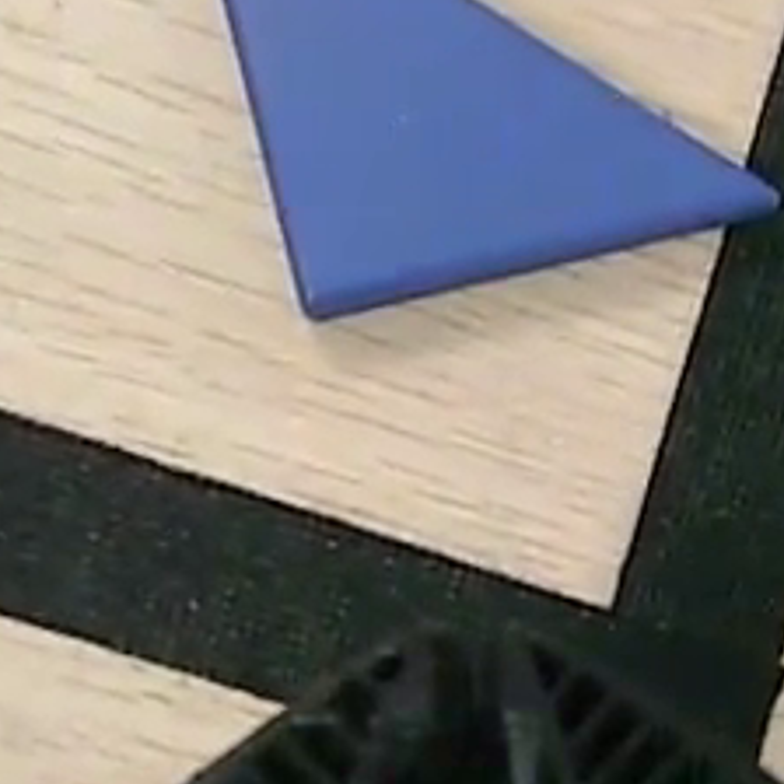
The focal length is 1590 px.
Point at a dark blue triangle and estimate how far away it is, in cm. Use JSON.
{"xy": [425, 106], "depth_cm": 15.0}
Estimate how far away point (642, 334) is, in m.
0.161
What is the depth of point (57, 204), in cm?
15.4
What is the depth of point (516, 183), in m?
0.151
